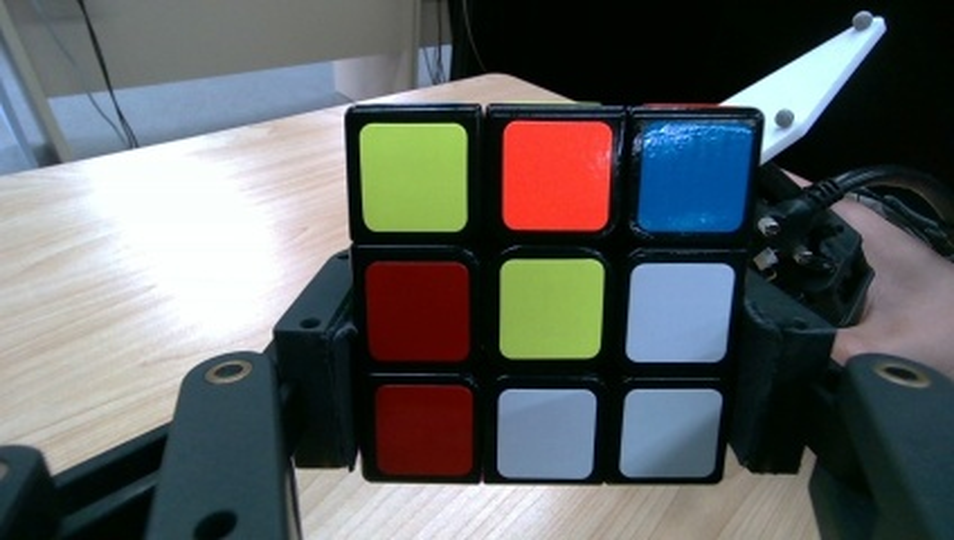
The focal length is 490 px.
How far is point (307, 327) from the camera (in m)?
0.076
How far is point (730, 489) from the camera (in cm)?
21.8
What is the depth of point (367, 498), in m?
0.200
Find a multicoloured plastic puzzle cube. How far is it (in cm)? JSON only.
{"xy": [552, 219], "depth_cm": 7.6}
